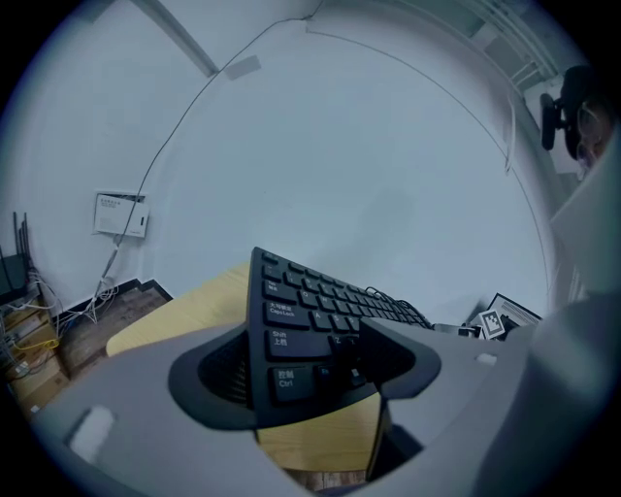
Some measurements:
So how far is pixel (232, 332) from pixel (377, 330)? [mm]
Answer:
I'd say 85 millimetres.
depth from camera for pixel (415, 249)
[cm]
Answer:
Depth: 54.3 centimetres.
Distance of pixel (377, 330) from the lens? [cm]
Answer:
Estimated at 7.7 centimetres.
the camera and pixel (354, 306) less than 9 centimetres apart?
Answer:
No.
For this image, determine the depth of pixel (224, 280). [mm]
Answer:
Around 326 millimetres.
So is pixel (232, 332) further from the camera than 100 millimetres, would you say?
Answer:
No.
